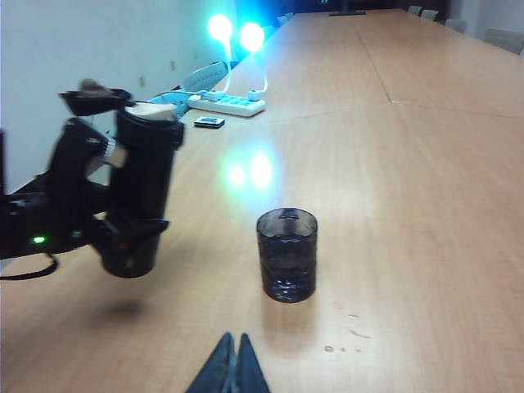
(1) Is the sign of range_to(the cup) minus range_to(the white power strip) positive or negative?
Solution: negative
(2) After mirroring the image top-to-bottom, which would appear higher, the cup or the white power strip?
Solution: the cup
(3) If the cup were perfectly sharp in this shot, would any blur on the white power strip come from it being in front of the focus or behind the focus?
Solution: behind the focus
